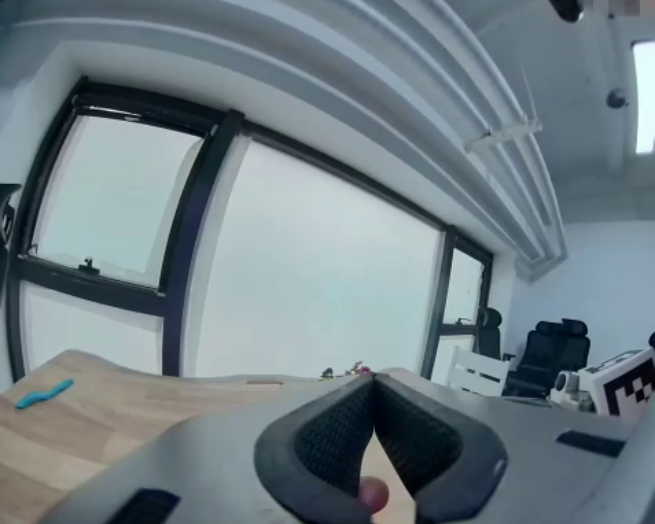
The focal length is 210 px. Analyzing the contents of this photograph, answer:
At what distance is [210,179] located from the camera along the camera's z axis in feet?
2.734

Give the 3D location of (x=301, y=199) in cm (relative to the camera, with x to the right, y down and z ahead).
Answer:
(-14.5, -33.7, 111.3)

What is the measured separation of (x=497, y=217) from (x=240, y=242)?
2050 millimetres

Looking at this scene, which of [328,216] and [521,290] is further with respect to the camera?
[521,290]

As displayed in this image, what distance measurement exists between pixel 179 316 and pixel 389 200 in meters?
1.312

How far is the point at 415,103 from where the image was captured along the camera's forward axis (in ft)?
2.685

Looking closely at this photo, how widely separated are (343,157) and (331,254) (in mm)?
547

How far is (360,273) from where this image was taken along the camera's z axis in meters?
1.254

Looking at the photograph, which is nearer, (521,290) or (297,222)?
(297,222)

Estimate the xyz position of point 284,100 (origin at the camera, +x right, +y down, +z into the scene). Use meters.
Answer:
(-0.197, -0.665, 0.754)

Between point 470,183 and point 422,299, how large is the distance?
3.153ft

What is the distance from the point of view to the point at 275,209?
3.475ft

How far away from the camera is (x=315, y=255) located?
1140mm

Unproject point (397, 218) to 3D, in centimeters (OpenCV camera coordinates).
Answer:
(48.6, -31.3, 138.9)

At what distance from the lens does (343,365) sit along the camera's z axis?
1.197 m

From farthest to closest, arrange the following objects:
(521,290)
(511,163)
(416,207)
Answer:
(521,290) > (416,207) > (511,163)

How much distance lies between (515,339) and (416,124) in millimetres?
2901

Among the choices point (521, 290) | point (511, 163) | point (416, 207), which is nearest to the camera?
point (511, 163)

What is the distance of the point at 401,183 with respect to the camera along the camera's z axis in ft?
3.831

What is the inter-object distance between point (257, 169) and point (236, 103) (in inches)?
12.96

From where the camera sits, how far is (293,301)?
1.086 metres

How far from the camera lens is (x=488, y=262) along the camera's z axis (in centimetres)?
184.5
